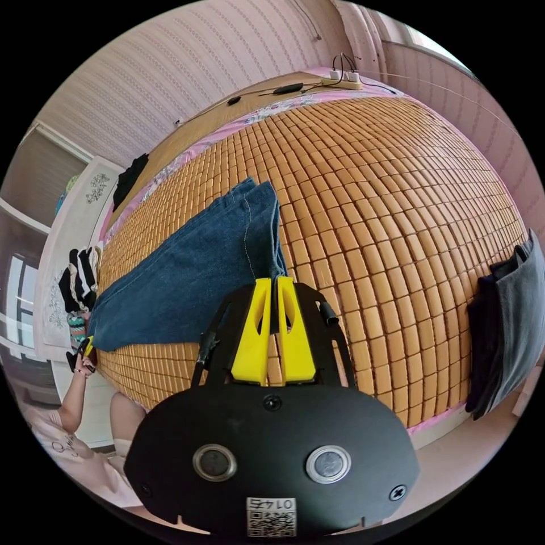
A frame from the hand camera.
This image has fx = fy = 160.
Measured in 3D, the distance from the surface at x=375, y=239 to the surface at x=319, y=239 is 8.5 centimetres.
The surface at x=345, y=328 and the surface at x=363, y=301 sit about 4.4 centimetres from each other.
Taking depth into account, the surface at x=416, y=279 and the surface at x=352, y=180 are 19.8 centimetres apart.
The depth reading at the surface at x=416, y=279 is 17.1 centimetres.
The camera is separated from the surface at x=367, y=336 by 18.2 centimetres.
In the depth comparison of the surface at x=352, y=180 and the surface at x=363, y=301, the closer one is the surface at x=363, y=301.
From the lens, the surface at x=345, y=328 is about 19.5 centimetres away.
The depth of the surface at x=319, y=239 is 23.5 centimetres.
